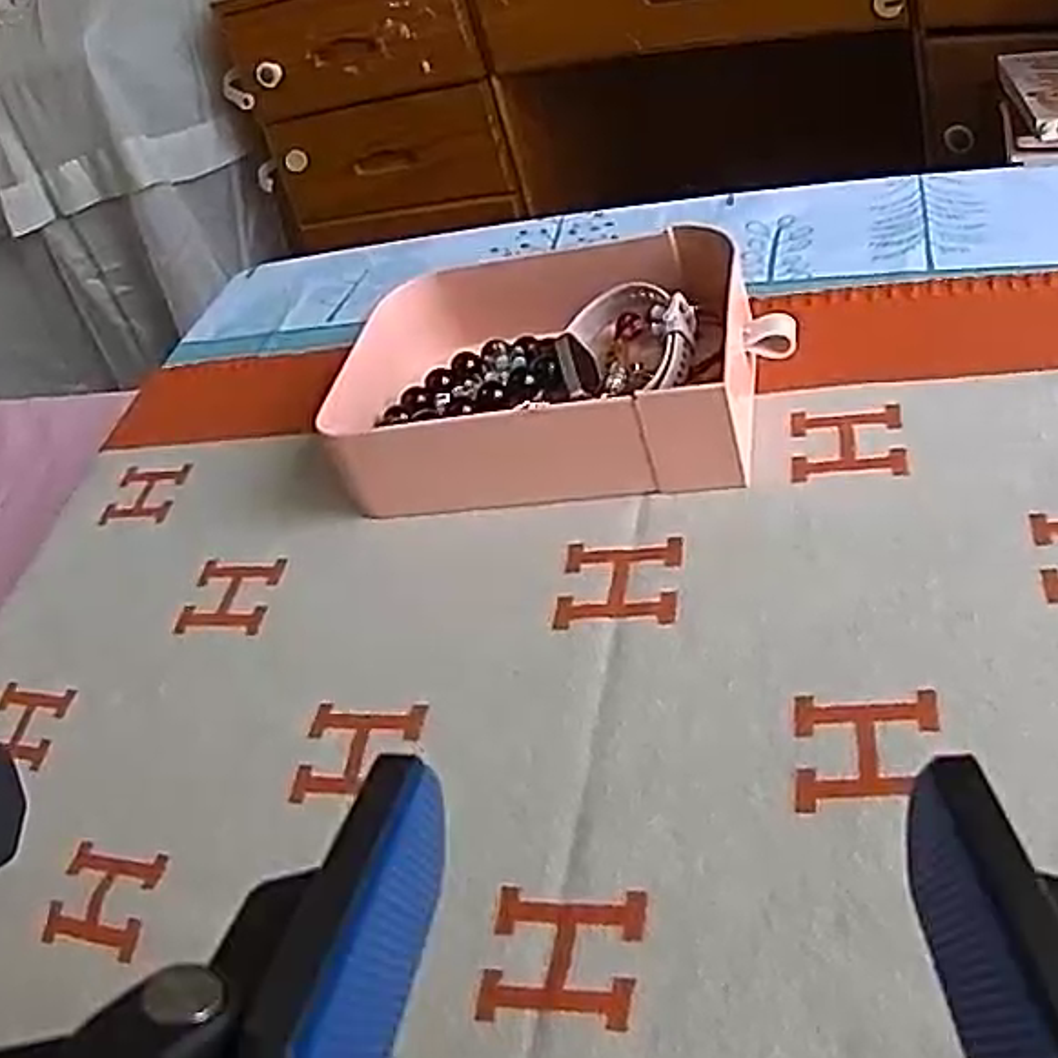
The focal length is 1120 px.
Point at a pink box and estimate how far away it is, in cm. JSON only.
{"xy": [685, 439], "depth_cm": 42.3}
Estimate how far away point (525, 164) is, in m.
1.339
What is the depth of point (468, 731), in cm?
36.9
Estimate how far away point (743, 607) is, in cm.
38.6
